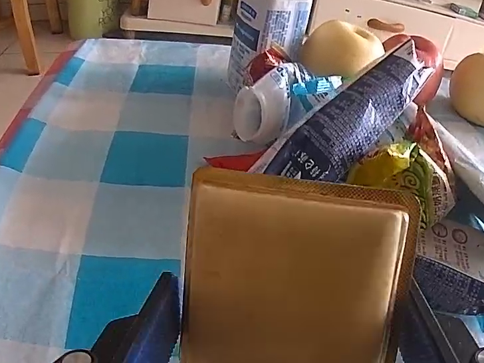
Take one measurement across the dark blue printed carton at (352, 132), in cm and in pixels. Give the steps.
Actual size ≈ 3.4 cm
Endpoints: (327, 102), (369, 153)
Size in pixels = √((369 - 327)² + (153 - 102)²) = 66 px
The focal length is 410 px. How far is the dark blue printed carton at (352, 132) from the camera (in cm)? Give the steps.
Depth = focal length × actual size / size in pixels = 410 × 3.4 / 66 = 21.1 cm
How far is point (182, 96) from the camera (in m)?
0.336
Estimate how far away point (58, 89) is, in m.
0.304
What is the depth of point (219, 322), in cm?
10.2
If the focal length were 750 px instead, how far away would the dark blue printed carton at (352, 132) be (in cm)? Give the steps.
Depth = focal length × actual size / size in pixels = 750 × 3.4 / 66 = 38.6 cm
